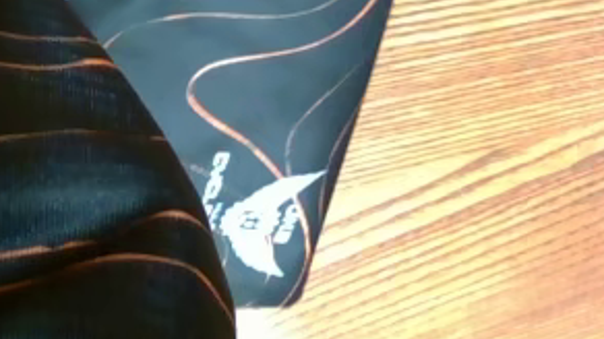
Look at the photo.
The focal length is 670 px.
<question>the depth at the point at 503,67?</question>
<answer>About 0.268 metres.</answer>
<question>Next: depth of the point at 427,203 minus depth of the point at 300,40.</question>
<answer>About 0.068 metres.</answer>
<question>I need to know: is the point at 321,261 nearer the camera than the point at 249,164 is? True or false?</question>
<answer>False.</answer>
<question>Are the camera and the point at 311,87 separated by more than 0.1 metres? True or false?</question>
<answer>True.</answer>
<question>In three-dimensional space, how far apart are the point at 300,40 and the point at 321,261?</question>
<answer>About 0.100 metres.</answer>
